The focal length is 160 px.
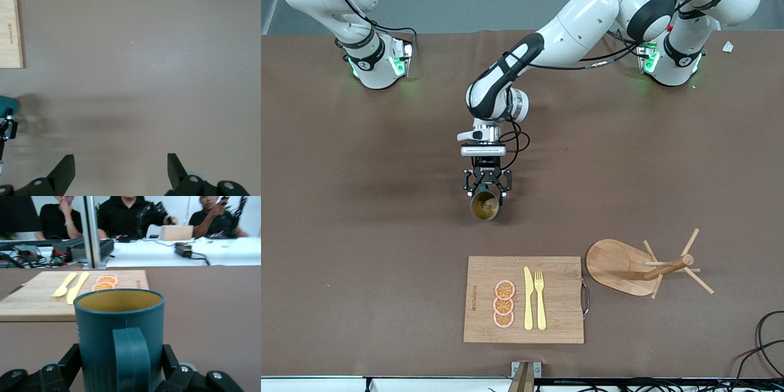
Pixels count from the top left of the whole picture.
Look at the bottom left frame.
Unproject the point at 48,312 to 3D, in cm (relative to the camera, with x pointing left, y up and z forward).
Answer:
(16.1, -3.2, 30.3)

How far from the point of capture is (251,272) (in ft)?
1.705

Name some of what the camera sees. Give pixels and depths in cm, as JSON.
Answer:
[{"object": "cup", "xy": [98, 322], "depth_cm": 10.4}]

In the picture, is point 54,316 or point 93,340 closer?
point 93,340

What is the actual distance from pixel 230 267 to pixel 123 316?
590mm

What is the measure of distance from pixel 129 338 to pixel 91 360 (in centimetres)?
3.7

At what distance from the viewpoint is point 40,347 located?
24.5cm

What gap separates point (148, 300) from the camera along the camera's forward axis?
0.155m

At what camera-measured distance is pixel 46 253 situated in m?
0.801

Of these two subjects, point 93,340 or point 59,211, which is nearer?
point 93,340

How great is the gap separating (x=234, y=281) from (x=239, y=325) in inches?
8.91

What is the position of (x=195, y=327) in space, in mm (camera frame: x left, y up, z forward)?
(-114, -57, 283)

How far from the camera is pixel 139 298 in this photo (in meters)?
0.161

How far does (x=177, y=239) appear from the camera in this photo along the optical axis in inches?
46.52

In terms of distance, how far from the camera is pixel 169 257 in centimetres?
71.6

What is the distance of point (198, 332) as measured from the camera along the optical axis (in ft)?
0.889

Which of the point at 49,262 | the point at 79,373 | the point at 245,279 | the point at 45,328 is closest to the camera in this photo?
the point at 79,373

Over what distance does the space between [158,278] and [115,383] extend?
0.399 metres
